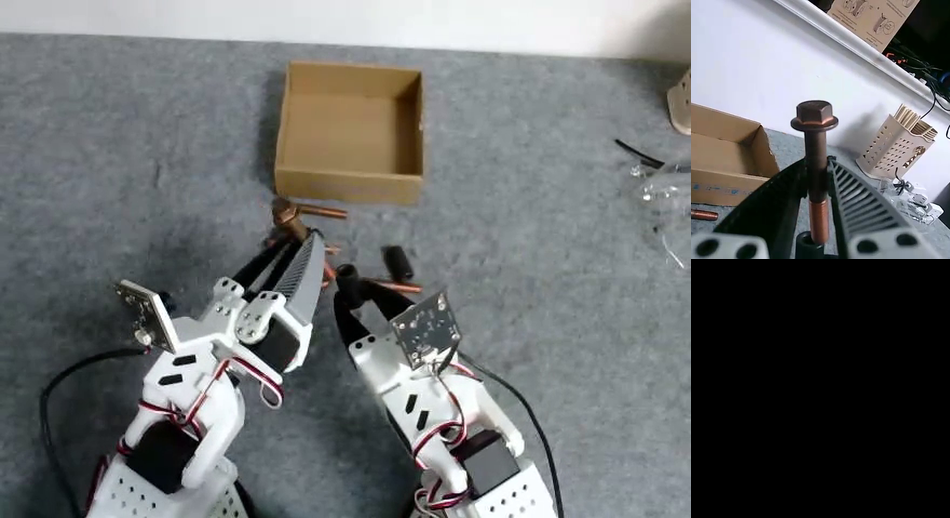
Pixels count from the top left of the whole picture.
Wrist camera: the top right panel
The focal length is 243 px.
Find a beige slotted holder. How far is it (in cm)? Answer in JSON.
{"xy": [899, 146], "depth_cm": 66.2}
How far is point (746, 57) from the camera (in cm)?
47.3
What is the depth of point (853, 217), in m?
0.090
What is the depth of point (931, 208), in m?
0.667
